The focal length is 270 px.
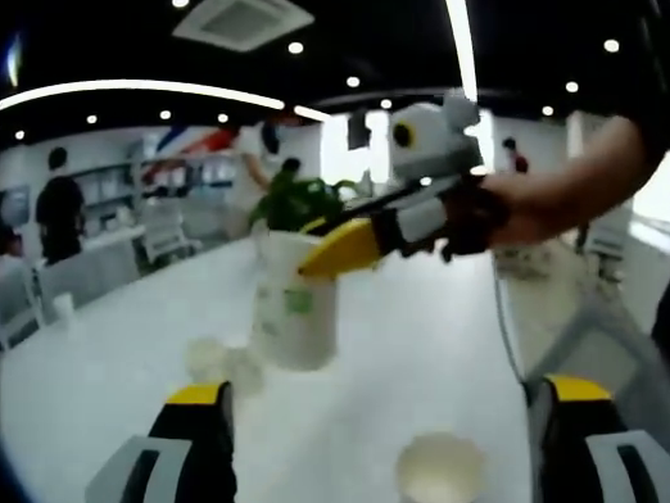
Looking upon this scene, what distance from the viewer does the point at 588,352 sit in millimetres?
221

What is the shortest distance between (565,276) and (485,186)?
3385 millimetres

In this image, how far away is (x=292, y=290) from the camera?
16.9cm

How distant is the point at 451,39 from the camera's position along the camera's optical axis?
2334 mm

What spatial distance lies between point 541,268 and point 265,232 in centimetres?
330.7

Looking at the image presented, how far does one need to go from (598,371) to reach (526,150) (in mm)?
5026

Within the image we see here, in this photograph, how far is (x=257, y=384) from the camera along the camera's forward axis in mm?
357

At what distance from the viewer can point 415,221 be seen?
167 mm

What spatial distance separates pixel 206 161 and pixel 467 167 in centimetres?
540.0

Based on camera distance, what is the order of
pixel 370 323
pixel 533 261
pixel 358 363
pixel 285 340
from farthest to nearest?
pixel 533 261, pixel 370 323, pixel 358 363, pixel 285 340

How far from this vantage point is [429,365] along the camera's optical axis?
38.8 cm

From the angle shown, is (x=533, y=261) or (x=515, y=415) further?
(x=533, y=261)

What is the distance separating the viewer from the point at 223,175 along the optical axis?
4.873 m

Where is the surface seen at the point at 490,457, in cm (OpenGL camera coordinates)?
(16.3, -23.1, -20.3)

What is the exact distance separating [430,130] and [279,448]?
1.194 feet

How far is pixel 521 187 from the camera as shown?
0.613 ft

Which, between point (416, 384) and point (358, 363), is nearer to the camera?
point (416, 384)

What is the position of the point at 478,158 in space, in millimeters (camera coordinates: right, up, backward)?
(117, 81, -198)

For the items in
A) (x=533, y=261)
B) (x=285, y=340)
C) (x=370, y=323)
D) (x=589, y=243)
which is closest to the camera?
(x=285, y=340)

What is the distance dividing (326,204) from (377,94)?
449.4cm

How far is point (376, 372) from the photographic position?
388 millimetres

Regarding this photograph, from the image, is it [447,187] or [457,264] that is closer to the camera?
[447,187]

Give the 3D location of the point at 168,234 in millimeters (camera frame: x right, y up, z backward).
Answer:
(-1758, 201, -2486)
